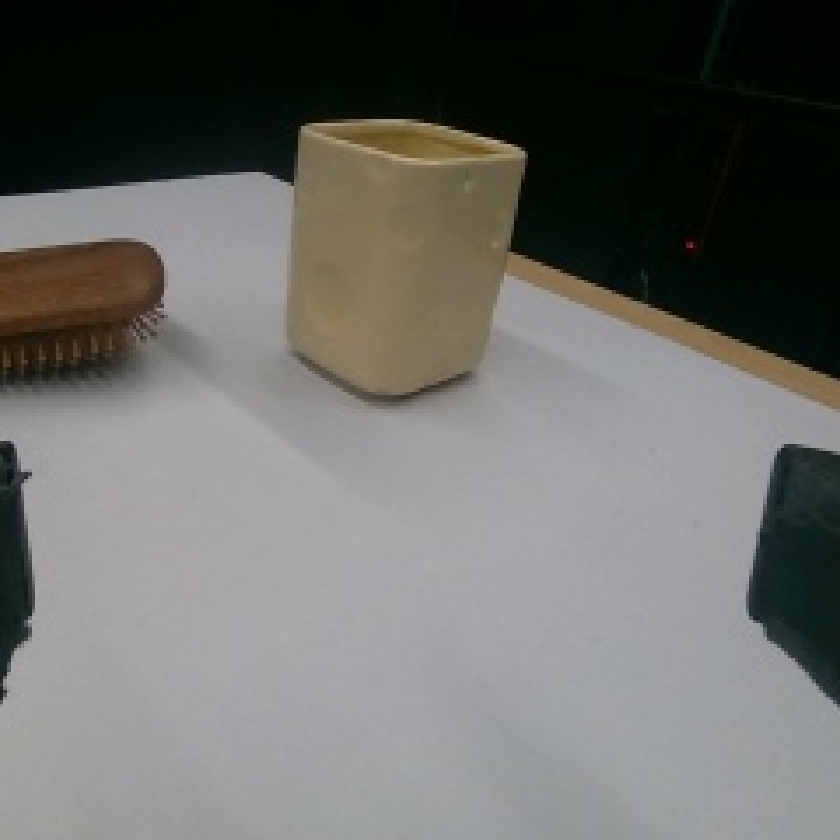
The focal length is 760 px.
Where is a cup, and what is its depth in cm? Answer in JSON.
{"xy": [397, 253], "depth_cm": 31.1}
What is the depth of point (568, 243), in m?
1.637
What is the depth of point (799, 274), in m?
1.561
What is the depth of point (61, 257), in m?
0.338
